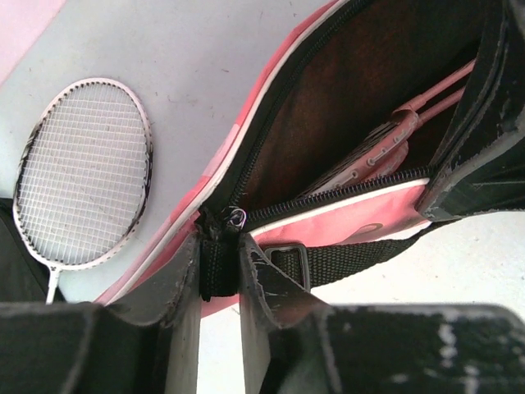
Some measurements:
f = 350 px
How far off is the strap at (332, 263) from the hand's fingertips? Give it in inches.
2.1 in
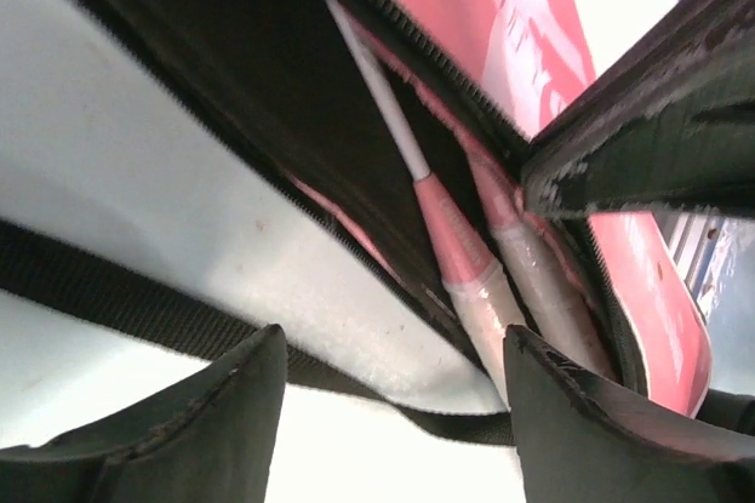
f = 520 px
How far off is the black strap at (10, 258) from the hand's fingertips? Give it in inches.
4.0 in
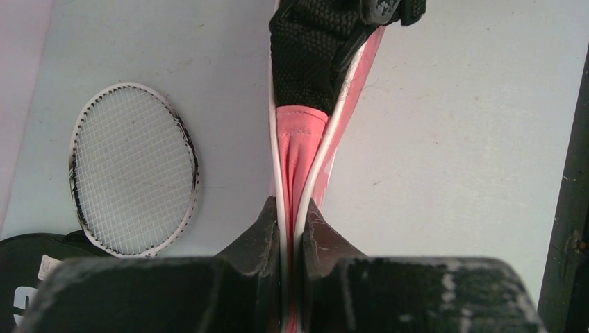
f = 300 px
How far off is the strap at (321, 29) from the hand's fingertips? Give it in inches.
3.3 in
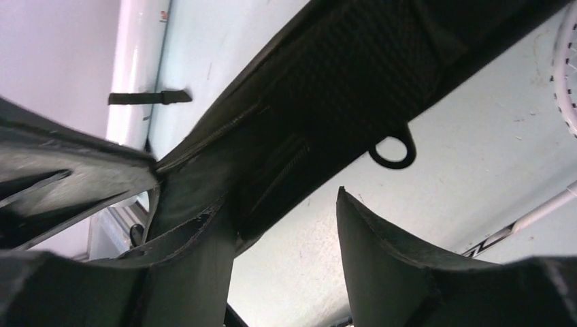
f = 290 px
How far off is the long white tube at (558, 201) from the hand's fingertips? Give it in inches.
8.3 in
